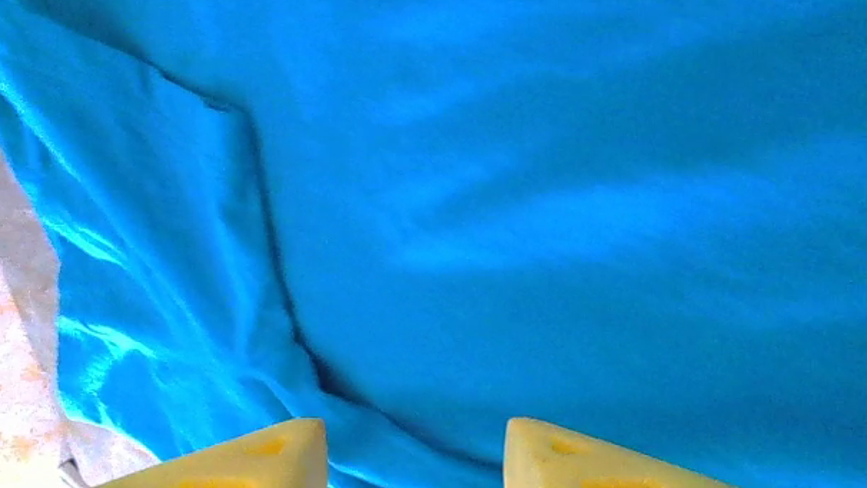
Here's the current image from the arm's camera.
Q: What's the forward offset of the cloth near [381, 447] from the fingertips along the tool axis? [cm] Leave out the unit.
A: 5.8
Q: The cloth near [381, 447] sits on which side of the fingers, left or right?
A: left
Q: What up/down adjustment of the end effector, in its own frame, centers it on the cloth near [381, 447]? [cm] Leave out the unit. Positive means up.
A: -6.3
